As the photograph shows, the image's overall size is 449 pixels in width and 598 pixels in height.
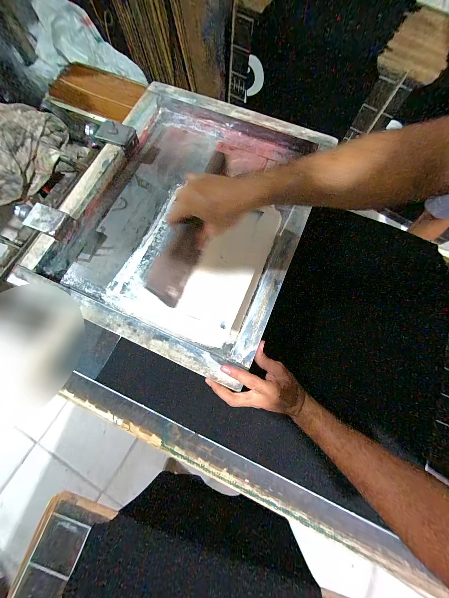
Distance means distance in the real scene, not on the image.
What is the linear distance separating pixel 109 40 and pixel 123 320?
1477 millimetres

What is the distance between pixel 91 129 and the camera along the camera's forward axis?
0.494 m

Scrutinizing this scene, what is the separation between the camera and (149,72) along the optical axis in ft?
3.756

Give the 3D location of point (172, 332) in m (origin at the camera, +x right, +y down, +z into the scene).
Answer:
(-0.096, 0.061, 0.396)

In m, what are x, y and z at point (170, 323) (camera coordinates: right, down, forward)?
(-0.100, 0.045, 0.402)

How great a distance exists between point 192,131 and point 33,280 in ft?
1.594

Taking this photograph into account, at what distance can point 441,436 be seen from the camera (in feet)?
1.320

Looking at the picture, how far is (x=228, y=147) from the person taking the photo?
519 mm

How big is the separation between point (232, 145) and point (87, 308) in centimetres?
48.8

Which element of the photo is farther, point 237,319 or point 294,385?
point 237,319

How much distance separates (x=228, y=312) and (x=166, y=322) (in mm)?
116

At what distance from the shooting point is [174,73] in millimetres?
1143

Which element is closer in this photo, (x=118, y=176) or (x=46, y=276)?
(x=46, y=276)

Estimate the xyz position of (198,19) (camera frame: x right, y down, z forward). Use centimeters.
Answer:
(-11.7, -124.5, 95.8)

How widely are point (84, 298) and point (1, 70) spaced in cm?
99.5

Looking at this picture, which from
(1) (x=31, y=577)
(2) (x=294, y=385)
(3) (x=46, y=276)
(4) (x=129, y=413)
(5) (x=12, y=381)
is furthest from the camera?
(5) (x=12, y=381)

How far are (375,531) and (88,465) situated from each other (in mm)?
1255

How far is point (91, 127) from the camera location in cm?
49.2

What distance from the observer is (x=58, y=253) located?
17.13 inches

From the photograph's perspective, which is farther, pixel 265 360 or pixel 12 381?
pixel 12 381

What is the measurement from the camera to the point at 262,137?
0.508m

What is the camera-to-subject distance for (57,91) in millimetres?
797

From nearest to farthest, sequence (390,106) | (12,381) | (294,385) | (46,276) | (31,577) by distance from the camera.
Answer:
1. (294,385)
2. (46,276)
3. (31,577)
4. (390,106)
5. (12,381)
